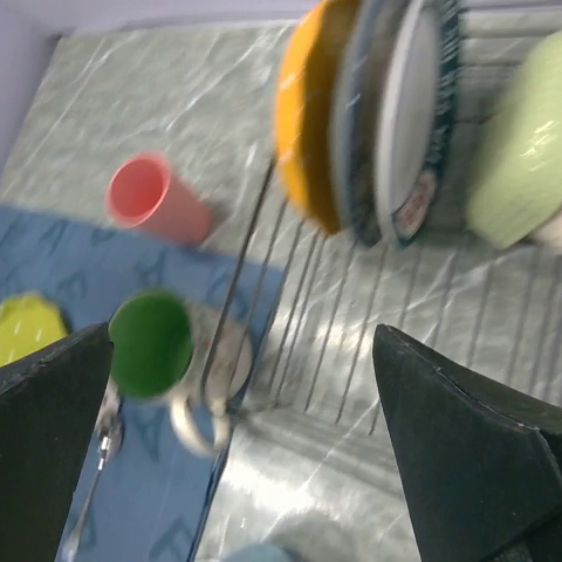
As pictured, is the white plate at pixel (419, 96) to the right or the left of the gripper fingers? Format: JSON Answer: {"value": "right"}
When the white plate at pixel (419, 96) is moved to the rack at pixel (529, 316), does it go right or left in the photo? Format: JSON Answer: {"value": "right"}
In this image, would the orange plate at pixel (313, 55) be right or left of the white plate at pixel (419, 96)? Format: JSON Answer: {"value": "left"}
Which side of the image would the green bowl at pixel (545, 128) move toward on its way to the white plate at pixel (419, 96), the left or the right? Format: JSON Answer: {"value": "left"}
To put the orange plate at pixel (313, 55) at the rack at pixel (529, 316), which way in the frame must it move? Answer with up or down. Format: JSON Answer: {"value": "down"}
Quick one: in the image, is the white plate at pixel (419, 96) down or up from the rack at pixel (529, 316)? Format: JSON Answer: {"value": "up"}
